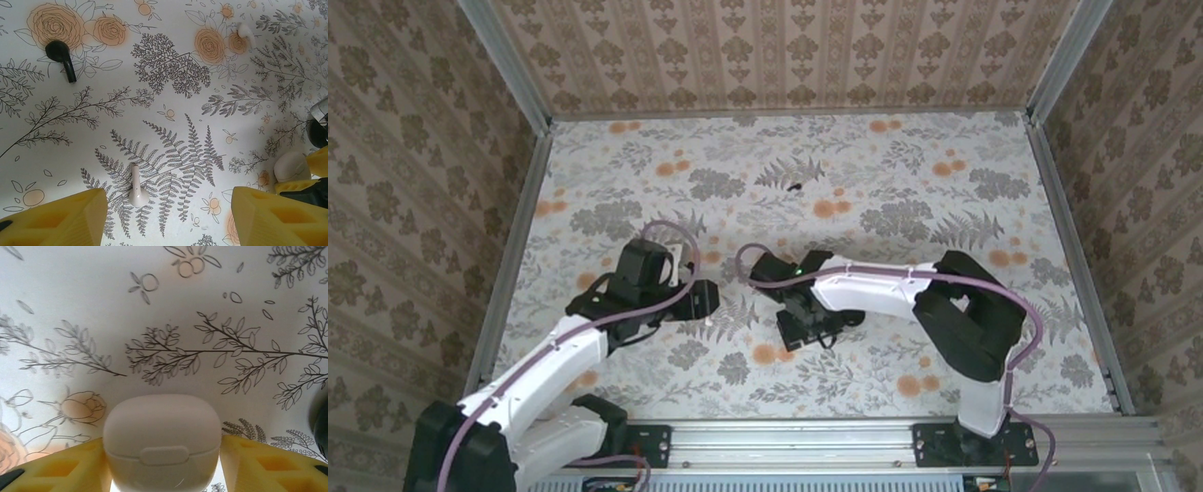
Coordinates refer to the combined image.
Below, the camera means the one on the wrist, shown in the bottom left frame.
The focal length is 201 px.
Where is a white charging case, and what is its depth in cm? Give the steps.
Location: (162, 443)
Edge pixels: (103, 442), (220, 442)
Apparent size = 220 - 103 = 117 px
True size ≈ 4.5 cm
Distance = focal length × true size / apparent size = 201 × 4.5 / 117 = 7.7 cm
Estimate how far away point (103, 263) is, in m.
0.065
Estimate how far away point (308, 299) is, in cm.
7.2
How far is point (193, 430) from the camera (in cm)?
7.2
